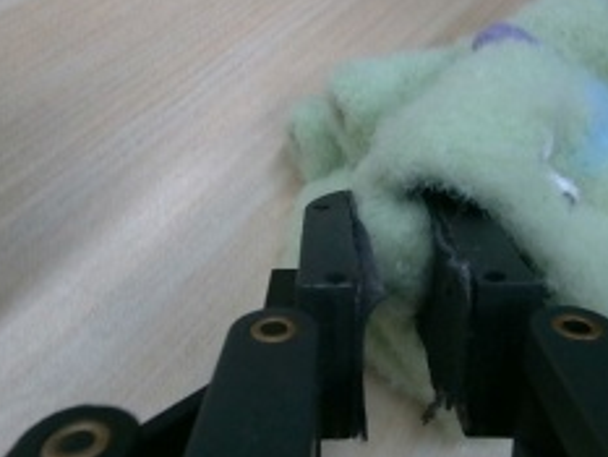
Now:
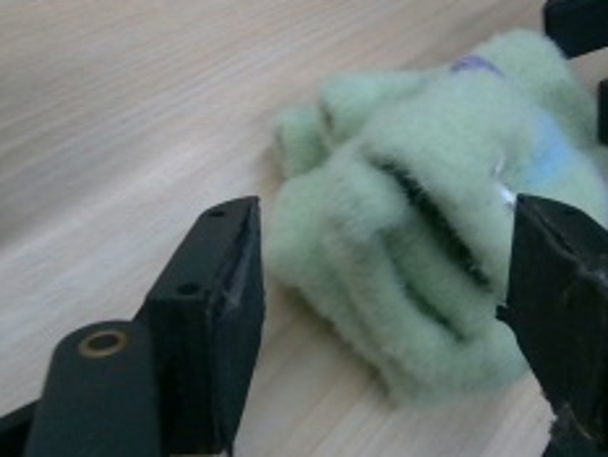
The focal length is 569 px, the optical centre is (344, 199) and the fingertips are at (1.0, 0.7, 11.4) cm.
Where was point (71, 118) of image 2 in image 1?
[40, 164]
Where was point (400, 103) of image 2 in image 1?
[410, 100]
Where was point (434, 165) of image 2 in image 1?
[470, 163]
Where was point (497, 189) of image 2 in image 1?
[551, 178]
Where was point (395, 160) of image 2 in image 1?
[420, 176]
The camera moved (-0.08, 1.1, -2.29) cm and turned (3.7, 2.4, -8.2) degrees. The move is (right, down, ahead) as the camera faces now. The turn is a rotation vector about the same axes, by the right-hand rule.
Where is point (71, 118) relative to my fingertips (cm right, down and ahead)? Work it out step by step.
Match in image 1: (40, 164)
Lens distortion: small
Corrected for the turn = (40, 164) rotated by (-3.7, -2.4, 8.2) degrees = (16, 155)
Parallax in x = 16 - 71 = -55 px
Pixels from centre = 16 - 344 = -328 px
Depth = (focal length * move right - pixels from centre * move ahead) / parallax = (569 * (-0.08) - (-328) * (-2.29)) / (-55) = (-45.52 - 751.12) / (-55) = -796.64 / (-55) = 14.5 cm
Right of the camera = (x - centre x) * depth / focal length = (71 - 344) * 14.5 / 569 = -7.0 cm
Down from the camera = (y - centre y) * depth / focal length = (118 - 199) * 14.5 / 569 = -2.1 cm
From the fingertips = (right, down, depth) - fingertips = (-7.0, -2.1, 14.5) - (1.0, 0.7, 11.4) = (-8.0, -2.8, 3.1) cm
Is that point where the fingertips would close? no
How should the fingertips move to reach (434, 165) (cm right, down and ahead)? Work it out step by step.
Match in image 1: (470, 163)
Lens distortion: small
Corrected for the turn = (470, 163) rotated by (-3.7, -2.4, 8.2) degrees = (446, 216)
Parallax in y = 216 - 165 = 51 px
Pixels from centre = 216 - 199 = 17 px
Depth = (focal length * move down - pixels from centre * move ahead) / parallax = (569 * 1.1 - 17 * (-2.29)) / 51 = (625.9 - (-38.93)) / 51 = 664.83 / 51 = 13.0 cm
Right of the camera = (x - centre x) * depth / focal length = (434 - 344) * 13.0 / 569 = 2.1 cm
Down from the camera = (y - centre y) * depth / focal length = (165 - 199) * 13.0 / 569 = -0.8 cm
From the fingertips = (right, down, depth) - fingertips = (2.1, -0.8, 13.0) - (1.0, 0.7, 11.4) = (1.1, -1.5, 1.6) cm
Is that point where the fingertips would close? no
